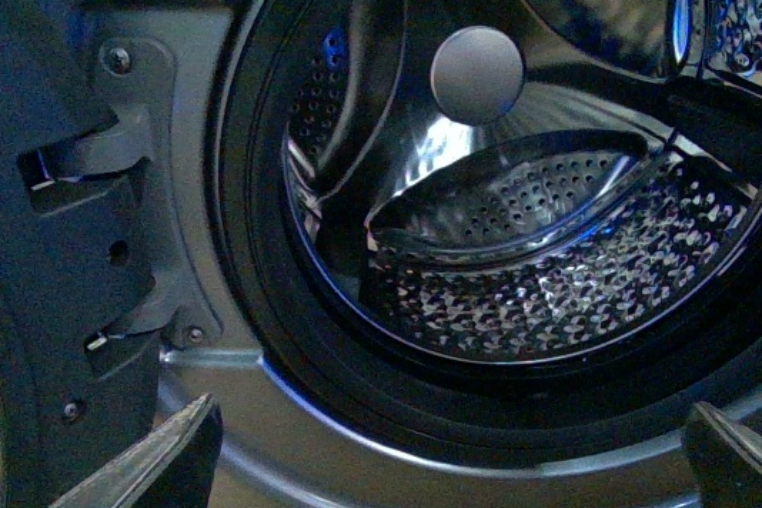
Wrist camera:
Looking down the gripper's axis, how far ahead of the tips is the washing machine at (410, 491)? Measure in millimeters. Tell me briefly.
Still 198 millimetres.
